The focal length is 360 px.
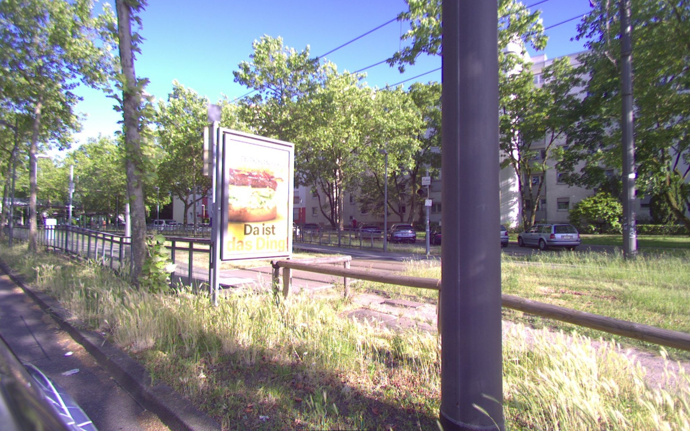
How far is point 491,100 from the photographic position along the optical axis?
1926mm

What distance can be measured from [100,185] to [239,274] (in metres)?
50.6

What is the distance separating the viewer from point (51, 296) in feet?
21.6

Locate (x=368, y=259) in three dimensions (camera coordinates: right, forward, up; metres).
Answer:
(1.13, 13.95, -1.71)

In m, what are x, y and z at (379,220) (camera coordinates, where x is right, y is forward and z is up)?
(5.70, 51.19, -0.90)

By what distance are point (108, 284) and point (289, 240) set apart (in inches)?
175

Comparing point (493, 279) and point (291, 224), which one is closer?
point (291, 224)

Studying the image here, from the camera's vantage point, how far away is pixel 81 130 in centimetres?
2415

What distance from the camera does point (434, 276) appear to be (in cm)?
865

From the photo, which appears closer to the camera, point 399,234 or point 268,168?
point 268,168

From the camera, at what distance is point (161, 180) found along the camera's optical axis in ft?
142

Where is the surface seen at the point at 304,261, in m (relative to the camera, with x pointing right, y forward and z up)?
(-0.50, 5.19, -0.66)

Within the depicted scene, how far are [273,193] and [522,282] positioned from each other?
5.73m

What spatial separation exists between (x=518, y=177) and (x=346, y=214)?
23.3 meters

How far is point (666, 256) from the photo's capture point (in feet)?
34.9

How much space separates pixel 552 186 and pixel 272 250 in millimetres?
40483

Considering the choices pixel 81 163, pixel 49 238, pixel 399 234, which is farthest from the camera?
pixel 81 163

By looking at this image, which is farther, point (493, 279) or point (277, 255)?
point (493, 279)

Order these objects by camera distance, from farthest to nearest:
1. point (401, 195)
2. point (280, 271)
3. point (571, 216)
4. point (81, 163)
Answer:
point (81, 163) > point (401, 195) > point (571, 216) > point (280, 271)

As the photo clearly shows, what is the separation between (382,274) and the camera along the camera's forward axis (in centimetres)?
961

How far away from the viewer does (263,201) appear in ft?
19.2

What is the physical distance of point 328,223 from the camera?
2024 inches

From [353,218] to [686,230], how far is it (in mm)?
36023
